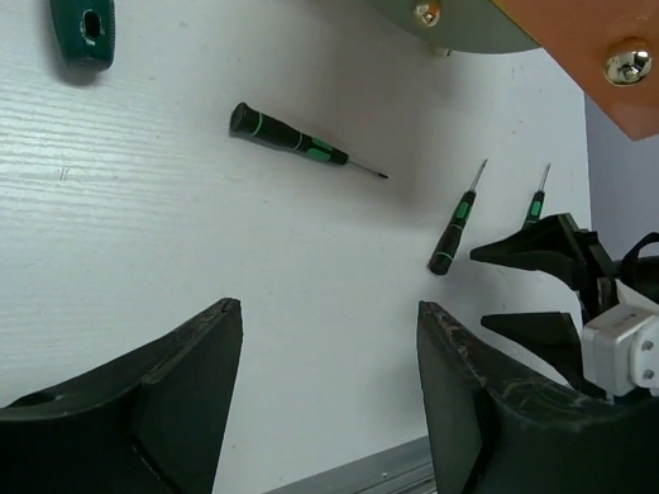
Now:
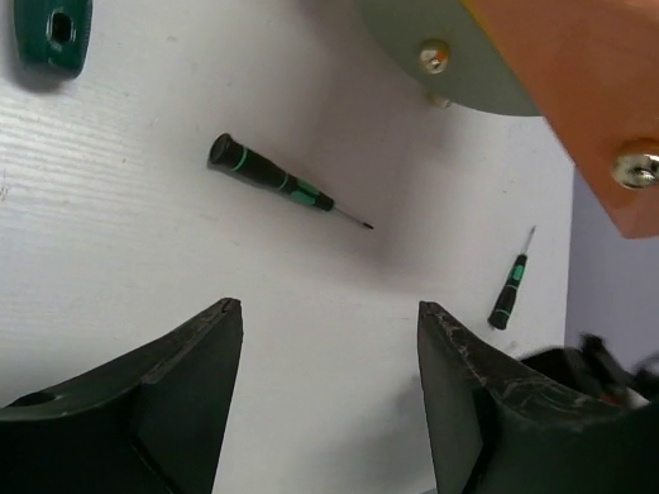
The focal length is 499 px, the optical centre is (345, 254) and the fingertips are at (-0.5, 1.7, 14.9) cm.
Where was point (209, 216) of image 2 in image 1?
[236, 178]
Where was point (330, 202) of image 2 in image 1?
[344, 156]
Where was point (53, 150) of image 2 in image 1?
[99, 133]
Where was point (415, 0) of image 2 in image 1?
out of view
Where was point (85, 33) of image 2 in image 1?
[111, 27]
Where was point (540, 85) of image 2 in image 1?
[524, 6]
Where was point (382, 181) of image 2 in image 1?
[393, 133]
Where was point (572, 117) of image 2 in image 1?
[559, 30]
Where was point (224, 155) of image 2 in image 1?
[242, 122]
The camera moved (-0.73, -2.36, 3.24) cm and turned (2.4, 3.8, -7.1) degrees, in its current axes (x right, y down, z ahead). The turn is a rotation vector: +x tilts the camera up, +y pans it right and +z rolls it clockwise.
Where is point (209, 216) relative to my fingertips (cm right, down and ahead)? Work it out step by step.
In image 1: (236, 178)
Lens distortion: small
With the camera's turn undone = (236, 178) rotated by (-2.4, -3.8, 7.1) degrees = (211, 183)
Shift in y = 183 - 216 = -33 px
Pixels from centre = 183 - 254 = -71 px
Depth = (focal length * move down - pixels from centre * move ahead) / shift = (499 * (-2.36) - (-71) * 3.24) / (-33) = (-1177.64 - (-230.04)) / (-33) = -947.6 / (-33) = 28.7 cm
Right of the camera = (x - centre x) * depth / focal length = (209 - 345) * 28.7 / 499 = -7.8 cm
Down from the camera = (y - centre y) * depth / focal length = (216 - 254) * 28.7 / 499 = -2.2 cm
Offset = (right, down, depth) - fingertips = (-7.8, -2.2, 28.7) - (-0.5, 1.7, 14.9) = (-7.3, -3.9, 13.8) cm
Between the fingers? no
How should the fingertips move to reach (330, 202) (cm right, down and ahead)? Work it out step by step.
In image 1: (344, 156)
Lens distortion: small
With the camera's turn undone = (344, 156) rotated by (-2.4, -3.8, 7.1) degrees = (322, 176)
Shift in y = 176 - 202 = -26 px
Pixels from centre = 176 - 254 = -78 px
Depth = (focal length * move down - pixels from centre * move ahead) / shift = (499 * (-2.36) - (-78) * 3.24) / (-26) = (-1177.64 - (-252.72)) / (-26) = -924.92 / (-26) = 35.6 cm
Right of the camera = (x - centre x) * depth / focal length = (330 - 345) * 35.6 / 499 = -1.1 cm
Down from the camera = (y - centre y) * depth / focal length = (202 - 254) * 35.6 / 499 = -3.7 cm
Offset = (right, down, depth) - fingertips = (-1.1, -3.7, 35.6) - (-0.5, 1.7, 14.9) = (-0.6, -5.4, 20.7) cm
Between the fingers? no
